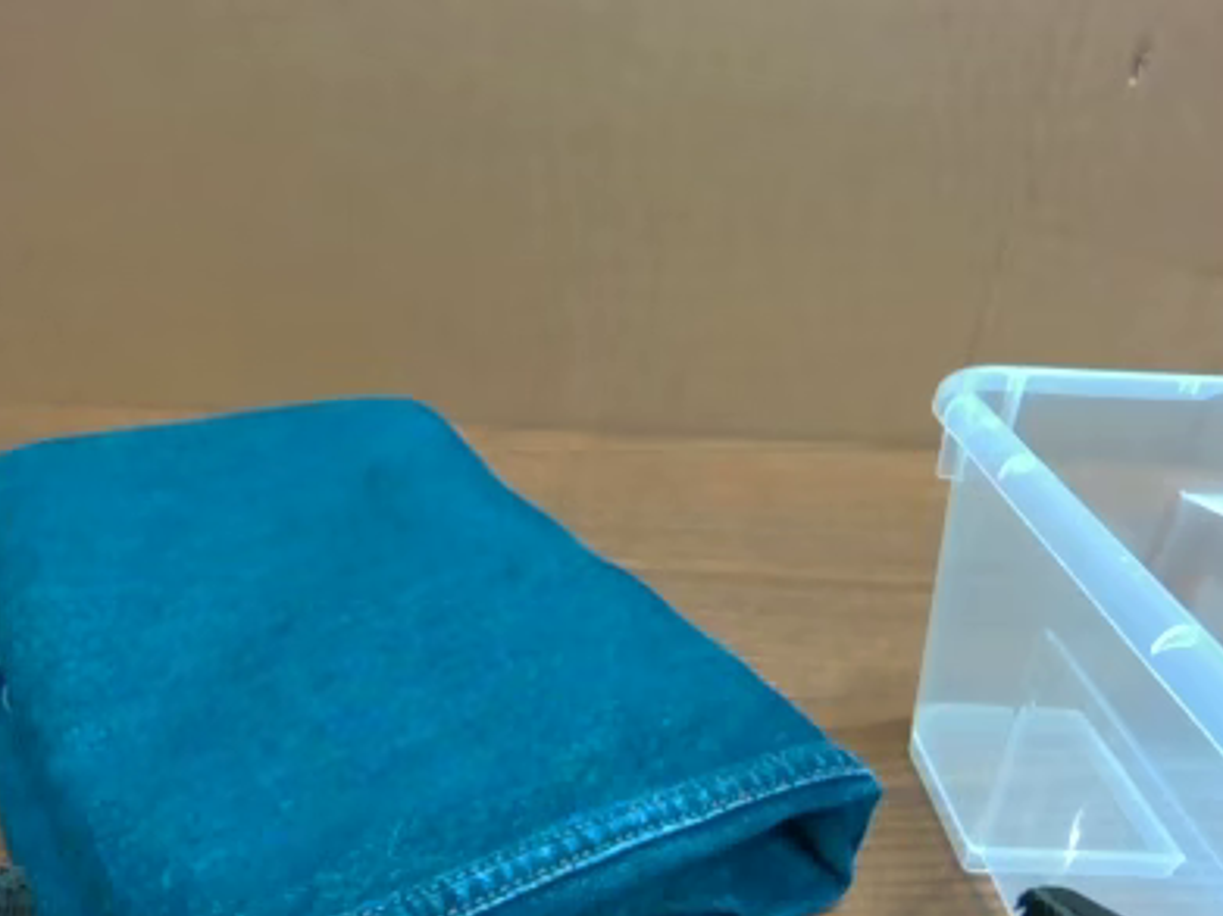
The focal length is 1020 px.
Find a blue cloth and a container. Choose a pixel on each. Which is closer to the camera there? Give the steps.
Blue cloth: pixel (411, 801), depth ≈ 24.7 cm
Container: pixel (1212, 739), depth ≈ 18.5 cm
Comparison: 18.5 < 24.7
Closer to the camera: container
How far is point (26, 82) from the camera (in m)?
0.54
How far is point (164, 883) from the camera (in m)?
0.23
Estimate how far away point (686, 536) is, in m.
0.51
